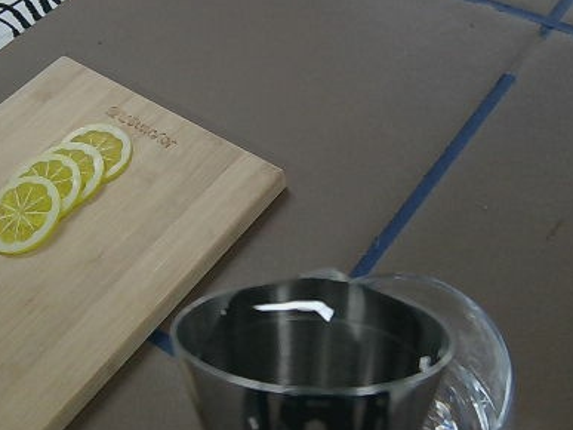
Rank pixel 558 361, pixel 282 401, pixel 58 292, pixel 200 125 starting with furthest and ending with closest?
pixel 200 125
pixel 58 292
pixel 558 361
pixel 282 401

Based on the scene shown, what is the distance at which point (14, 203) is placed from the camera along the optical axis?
476mm

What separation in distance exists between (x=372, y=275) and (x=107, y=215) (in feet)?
0.607

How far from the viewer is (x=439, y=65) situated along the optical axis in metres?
0.554

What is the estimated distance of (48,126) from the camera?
52.9 centimetres

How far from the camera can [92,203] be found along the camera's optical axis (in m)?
0.480

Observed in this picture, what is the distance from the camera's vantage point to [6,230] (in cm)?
46.6

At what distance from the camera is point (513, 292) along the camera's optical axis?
430mm

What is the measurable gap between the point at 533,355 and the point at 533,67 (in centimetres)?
24.4

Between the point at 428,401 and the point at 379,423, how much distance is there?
16mm

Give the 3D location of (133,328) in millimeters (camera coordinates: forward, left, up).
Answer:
(419, 93, -69)

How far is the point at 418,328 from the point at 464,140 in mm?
340

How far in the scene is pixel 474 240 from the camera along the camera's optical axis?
0.455 m

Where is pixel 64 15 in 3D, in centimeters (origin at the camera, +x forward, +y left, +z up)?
(64.0, 21.0, 18.9)

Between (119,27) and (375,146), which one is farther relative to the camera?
(119,27)

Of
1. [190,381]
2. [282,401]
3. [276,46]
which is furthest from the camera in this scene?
[276,46]

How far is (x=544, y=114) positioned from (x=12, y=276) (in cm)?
39.2

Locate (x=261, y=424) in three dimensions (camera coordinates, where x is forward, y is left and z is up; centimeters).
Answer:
(15.8, 0.6, -4.8)

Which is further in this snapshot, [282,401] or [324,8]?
[324,8]

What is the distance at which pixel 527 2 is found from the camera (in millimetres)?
591

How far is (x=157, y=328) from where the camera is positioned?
0.435 metres

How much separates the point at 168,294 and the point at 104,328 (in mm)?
44

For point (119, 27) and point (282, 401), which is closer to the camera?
point (282, 401)
